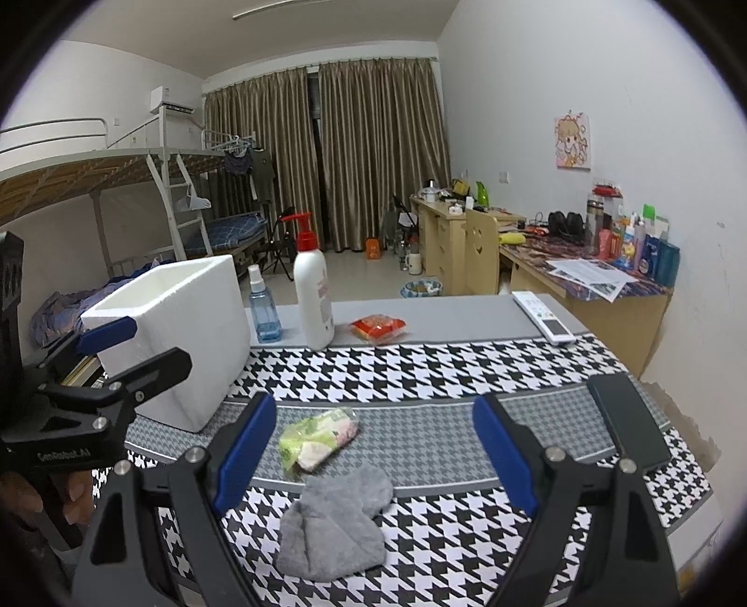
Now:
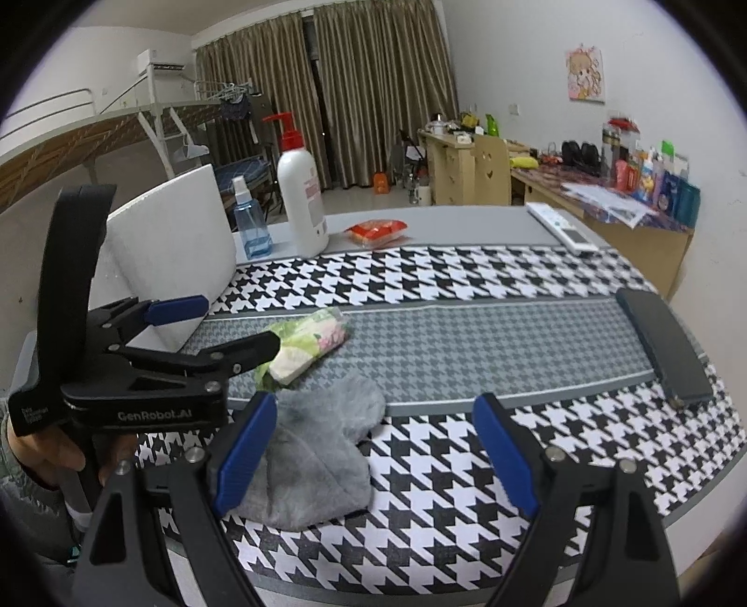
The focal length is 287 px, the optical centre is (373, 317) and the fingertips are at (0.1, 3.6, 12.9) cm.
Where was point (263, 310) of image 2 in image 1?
[280, 400]
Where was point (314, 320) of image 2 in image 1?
[332, 419]
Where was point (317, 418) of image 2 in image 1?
[340, 499]
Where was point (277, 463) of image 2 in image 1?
[311, 533]
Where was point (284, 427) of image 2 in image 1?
[313, 505]
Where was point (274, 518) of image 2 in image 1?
[312, 573]
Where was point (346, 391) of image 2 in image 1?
[361, 478]
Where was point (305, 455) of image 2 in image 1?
[332, 527]
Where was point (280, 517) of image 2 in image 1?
[317, 572]
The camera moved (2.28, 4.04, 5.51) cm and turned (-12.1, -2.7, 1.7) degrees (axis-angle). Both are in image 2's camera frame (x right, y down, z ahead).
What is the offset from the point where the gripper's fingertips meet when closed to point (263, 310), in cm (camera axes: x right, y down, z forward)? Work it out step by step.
Match in image 1: (280, 400)
Lens distortion: small
Without the rotation = (280, 400) rotated by (12.1, 2.7, -1.7) degrees = (299, 339)
Parallax in x = 299 - 263 = 36 px
Pixels from centre = 299 - 373 = -74 px
Depth = (focal length * move right - pixels from centre * move ahead) / parallax = (287 * 2.28 - (-74) * 5.51) / 36 = (654.36 - (-407.74)) / 36 = 1062.1 / 36 = 29.5 cm
Right of the camera ~ -11.9 cm
Down from the camera ~ -0.8 cm
Offset = (right, down, depth) - fingertips = (-11.9, -0.8, 29.5) - (0.1, 3.6, 12.9) = (-12.0, -4.4, 16.6) cm
Is that point where the fingertips would close? no
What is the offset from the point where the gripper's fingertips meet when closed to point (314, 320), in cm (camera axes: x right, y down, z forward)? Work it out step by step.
Match in image 1: (332, 419)
Lens distortion: small
Without the rotation = (332, 419) rotated by (12.1, 2.7, -1.7) degrees = (349, 355)
Parallax in x = 349 - 314 = 35 px
Pixels from centre = 349 - 373 = -24 px
Depth = (focal length * move right - pixels from centre * move ahead) / parallax = (287 * 2.28 - (-24) * 5.51) / 35 = (654.36 - (-132.24)) / 35 = 786.6 / 35 = 22.5 cm
Right of the camera = (x - centre x) * depth / focal length = (314 - 373) * 22.5 / 287 = -4.6 cm
Down from the camera = (y - centre y) * depth / focal length = (320 - 317) * 22.5 / 287 = 0.2 cm
Offset = (right, down, depth) - fingertips = (-4.6, 0.2, 22.5) - (0.1, 3.6, 12.9) = (-4.7, -3.4, 9.6) cm
Is that point where the fingertips would close? no
